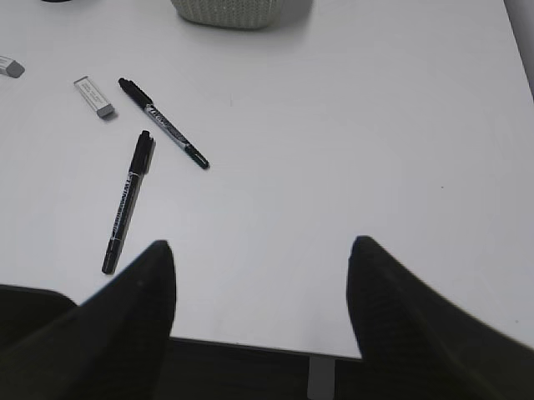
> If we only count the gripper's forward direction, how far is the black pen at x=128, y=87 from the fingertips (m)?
0.32m
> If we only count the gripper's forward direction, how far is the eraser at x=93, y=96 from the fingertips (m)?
0.31m
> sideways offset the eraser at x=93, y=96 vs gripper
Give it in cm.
16cm to the left
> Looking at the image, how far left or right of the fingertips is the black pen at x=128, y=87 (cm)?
13cm to the left
